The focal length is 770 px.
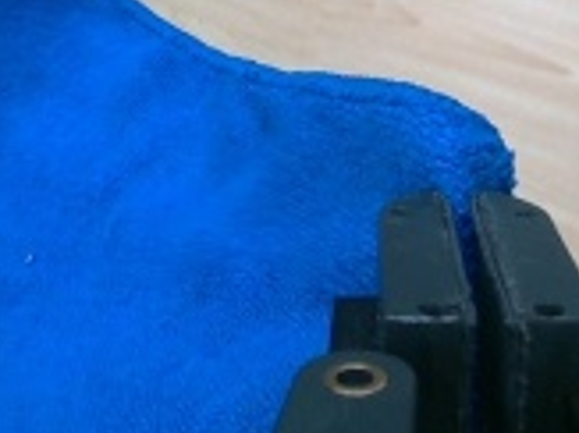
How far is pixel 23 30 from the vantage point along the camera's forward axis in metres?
0.248

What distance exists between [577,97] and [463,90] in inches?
1.76

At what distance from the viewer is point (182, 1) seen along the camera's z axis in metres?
0.370

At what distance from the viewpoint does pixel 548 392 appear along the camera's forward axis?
74 millimetres

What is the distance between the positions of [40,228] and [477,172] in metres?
0.143

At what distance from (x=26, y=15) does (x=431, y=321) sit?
0.685ft

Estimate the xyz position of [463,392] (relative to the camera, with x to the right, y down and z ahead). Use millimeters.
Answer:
(18, 18, 77)

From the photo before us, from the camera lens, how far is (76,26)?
0.243 metres

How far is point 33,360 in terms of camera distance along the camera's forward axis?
208 mm

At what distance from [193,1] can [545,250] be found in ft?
1.012

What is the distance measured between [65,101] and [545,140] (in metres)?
0.164

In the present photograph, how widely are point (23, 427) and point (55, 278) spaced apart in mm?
40

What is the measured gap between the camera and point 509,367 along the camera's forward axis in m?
0.075

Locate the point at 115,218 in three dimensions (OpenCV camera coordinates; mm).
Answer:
(-46, 0, 216)

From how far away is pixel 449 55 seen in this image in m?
0.319

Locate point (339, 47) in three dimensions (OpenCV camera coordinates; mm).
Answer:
(22, -72, 330)

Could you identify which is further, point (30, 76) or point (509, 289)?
point (30, 76)

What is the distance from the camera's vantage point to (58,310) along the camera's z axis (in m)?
0.212

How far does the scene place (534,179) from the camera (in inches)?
10.37

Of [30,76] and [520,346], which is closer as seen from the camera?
[520,346]
